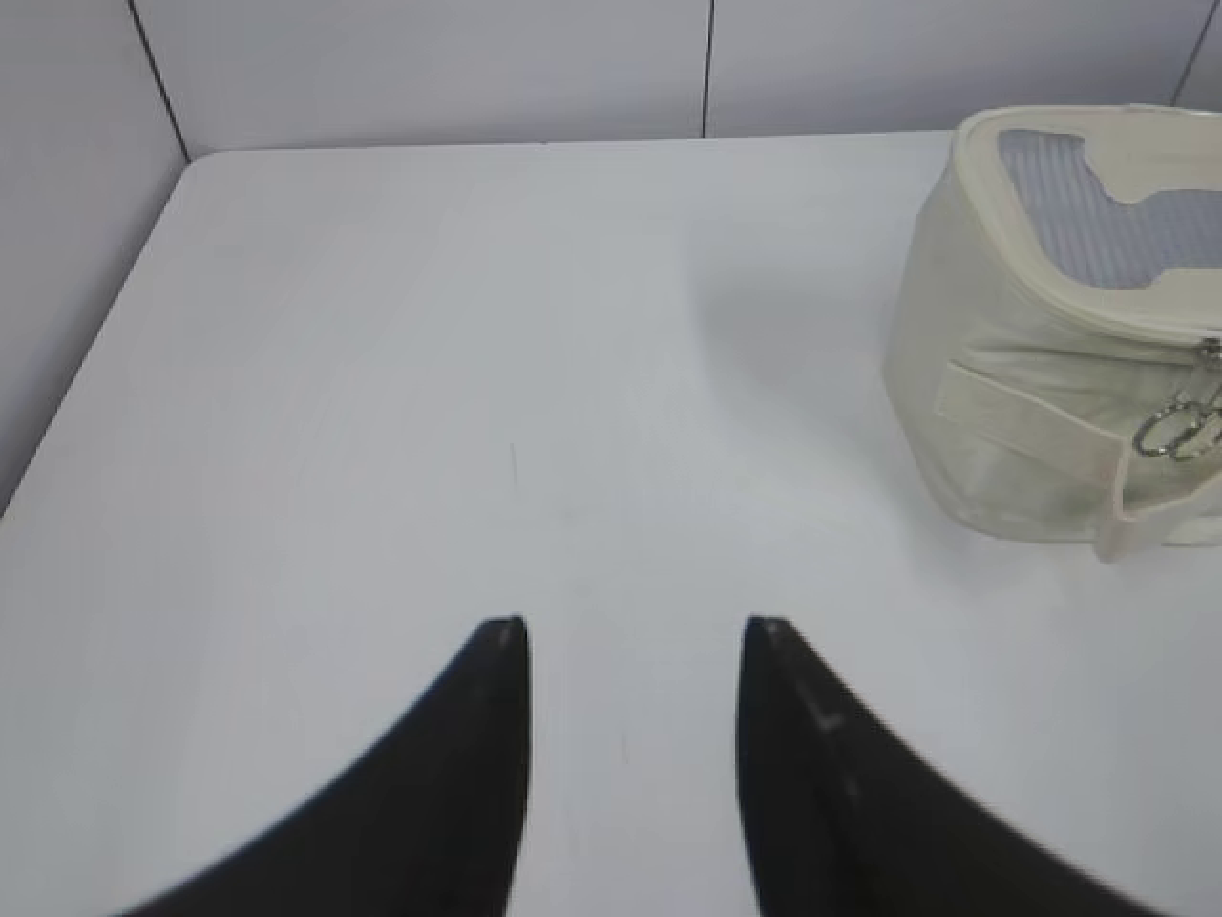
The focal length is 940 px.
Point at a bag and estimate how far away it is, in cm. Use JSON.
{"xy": [1054, 371], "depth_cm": 37.0}
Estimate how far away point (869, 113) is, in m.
0.728
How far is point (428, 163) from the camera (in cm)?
67.2
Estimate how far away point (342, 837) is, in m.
0.071
